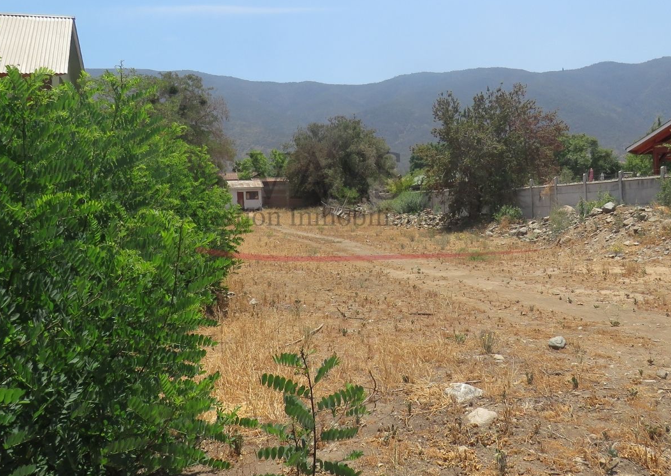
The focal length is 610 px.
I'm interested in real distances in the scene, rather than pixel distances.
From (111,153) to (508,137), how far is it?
24.8 meters

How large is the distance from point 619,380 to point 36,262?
5.65m

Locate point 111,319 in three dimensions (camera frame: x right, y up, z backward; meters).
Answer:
(-0.93, -0.34, -2.63)

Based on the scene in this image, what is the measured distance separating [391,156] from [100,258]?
45.7m

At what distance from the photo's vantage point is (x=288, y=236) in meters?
28.0

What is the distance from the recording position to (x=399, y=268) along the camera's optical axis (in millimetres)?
16346

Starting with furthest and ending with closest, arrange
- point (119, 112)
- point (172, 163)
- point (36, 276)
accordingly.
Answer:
point (172, 163)
point (119, 112)
point (36, 276)

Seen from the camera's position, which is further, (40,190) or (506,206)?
(506,206)

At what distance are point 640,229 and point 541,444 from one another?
1465cm

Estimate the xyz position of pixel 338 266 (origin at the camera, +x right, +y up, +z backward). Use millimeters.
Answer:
(98, -762, -16722)

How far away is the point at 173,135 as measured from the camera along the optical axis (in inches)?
339

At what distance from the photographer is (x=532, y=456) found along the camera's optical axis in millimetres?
4538

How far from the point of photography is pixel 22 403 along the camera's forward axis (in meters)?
2.24

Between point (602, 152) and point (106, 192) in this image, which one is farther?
point (602, 152)

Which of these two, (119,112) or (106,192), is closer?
(106,192)

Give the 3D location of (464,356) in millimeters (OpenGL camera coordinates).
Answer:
(1491, -1366, -7092)

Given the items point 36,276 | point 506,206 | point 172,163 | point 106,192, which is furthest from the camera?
point 506,206

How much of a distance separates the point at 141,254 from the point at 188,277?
691 mm

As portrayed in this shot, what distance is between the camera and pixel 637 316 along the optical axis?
929 cm

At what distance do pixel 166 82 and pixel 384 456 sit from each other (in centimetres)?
3431

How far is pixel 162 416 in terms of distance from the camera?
256 centimetres

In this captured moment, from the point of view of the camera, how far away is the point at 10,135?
2.70 m

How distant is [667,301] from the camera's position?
10208 millimetres
